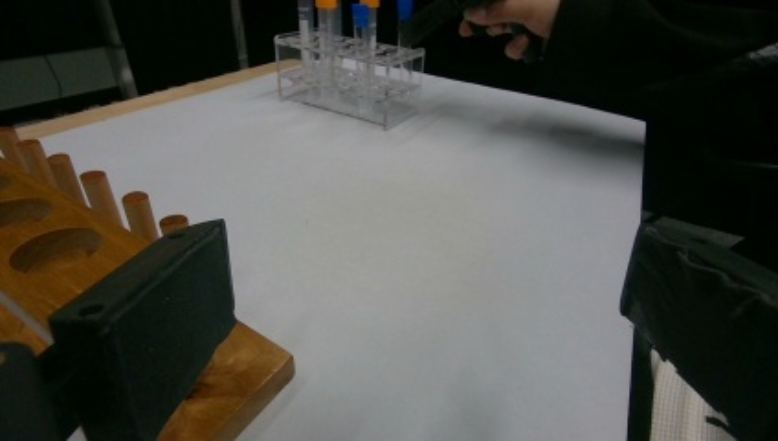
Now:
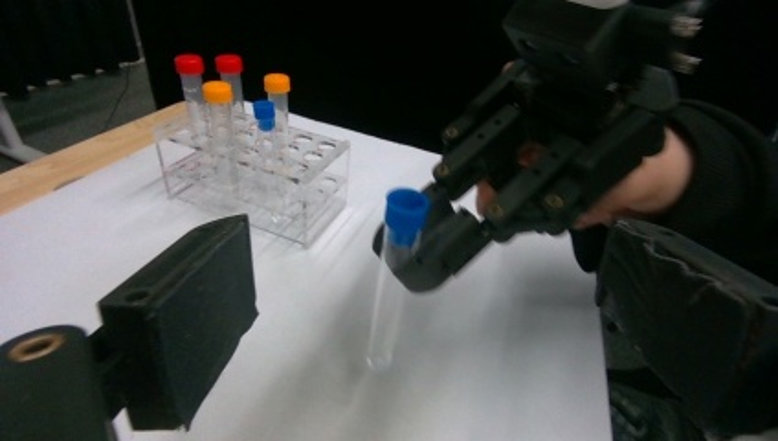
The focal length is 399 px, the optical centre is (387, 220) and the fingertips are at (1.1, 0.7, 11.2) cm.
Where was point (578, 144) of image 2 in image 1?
out of view
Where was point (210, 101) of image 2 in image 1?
[319, 6]
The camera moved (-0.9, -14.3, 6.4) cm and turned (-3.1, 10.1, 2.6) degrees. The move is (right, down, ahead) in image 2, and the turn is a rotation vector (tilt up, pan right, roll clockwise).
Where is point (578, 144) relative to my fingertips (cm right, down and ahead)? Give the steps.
Same point in image 1: out of view, so can't triangulate
Depth by eye ≈ 16.1 cm
Right of the camera = (x - centre x) * depth / focal length = (578 - 387) * 16.1 / 399 = 7.7 cm
Down from the camera = (y - centre y) * depth / focal length = (144 - 220) * 16.1 / 399 = -3.1 cm
From the fingertips = (right, down, depth) - fingertips = (7.7, -3.1, 16.1) - (1.1, 0.7, 11.2) = (6.6, -3.8, 4.9) cm
If I closed now, would that point be between the fingertips? no
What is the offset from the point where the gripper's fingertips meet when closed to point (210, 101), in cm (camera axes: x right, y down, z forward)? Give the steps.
Same point in image 1: (319, 6)
Lens distortion: small
Corrected for the turn = (319, 6) rotated by (3.1, -10.1, -2.6) degrees = (229, -29)
Shift in y = -29 - 101 = -130 px
Pixels from centre = -29 - 220 = -249 px
Depth = (focal length * move down - pixels from centre * move ahead) / shift = (399 * (-14.3) - (-249) * 6.4) / (-130) = (-5705.7 - (-1593.6)) / (-130) = -4112.1 / (-130) = 31.6 cm
Right of the camera = (x - centre x) * depth / focal length = (210 - 387) * 31.6 / 399 = -14.0 cm
Down from the camera = (y - centre y) * depth / focal length = (101 - 220) * 31.6 / 399 = -9.4 cm
From the fingertips = (right, down, depth) - fingertips = (-14.0, -9.4, 31.6) - (1.1, 0.7, 11.2) = (-15.1, -10.1, 20.4) cm
If I closed now, would that point be between the fingertips? no
